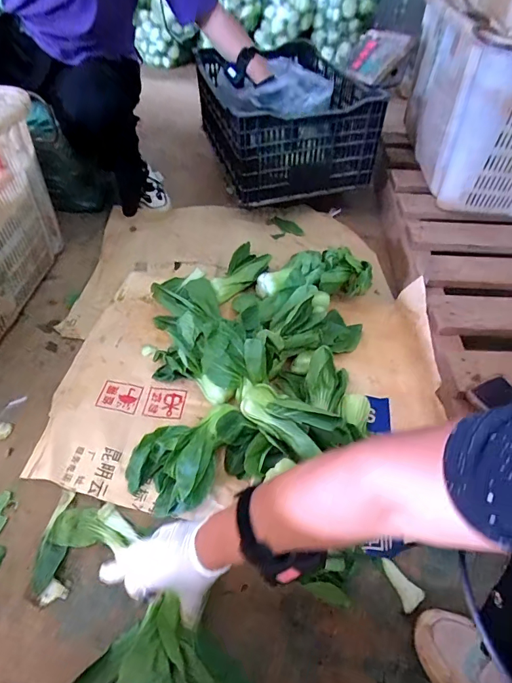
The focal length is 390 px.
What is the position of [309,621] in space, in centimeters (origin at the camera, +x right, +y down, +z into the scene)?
(7.5, 38.9, 53.8)

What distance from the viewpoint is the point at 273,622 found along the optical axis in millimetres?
533

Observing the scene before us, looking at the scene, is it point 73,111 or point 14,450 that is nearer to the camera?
point 14,450

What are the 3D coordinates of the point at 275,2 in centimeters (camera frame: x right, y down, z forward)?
(8.0, -142.6, 168.8)

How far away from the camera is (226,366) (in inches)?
26.67

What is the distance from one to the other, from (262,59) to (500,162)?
1.981ft

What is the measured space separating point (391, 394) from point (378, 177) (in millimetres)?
621

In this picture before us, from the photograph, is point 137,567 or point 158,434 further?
point 158,434

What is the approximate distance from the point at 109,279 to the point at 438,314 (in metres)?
0.75

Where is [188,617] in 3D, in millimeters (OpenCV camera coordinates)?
(-76, 312, 437)

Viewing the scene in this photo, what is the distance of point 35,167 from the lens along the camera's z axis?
0.86 meters

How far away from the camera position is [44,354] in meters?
0.82

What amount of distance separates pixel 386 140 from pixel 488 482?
1190 millimetres

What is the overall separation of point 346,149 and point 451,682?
41.60 inches

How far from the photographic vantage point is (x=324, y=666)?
1.652ft

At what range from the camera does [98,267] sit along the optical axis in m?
1.00

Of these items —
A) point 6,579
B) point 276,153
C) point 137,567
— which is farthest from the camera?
point 276,153

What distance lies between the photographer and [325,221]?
3.760 feet

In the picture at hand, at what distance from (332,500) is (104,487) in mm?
457

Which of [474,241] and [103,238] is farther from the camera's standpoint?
[103,238]

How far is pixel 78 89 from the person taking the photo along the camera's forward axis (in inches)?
36.34

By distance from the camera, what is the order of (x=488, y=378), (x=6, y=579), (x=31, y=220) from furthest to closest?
(x=31, y=220), (x=488, y=378), (x=6, y=579)

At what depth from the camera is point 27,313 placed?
88.5cm
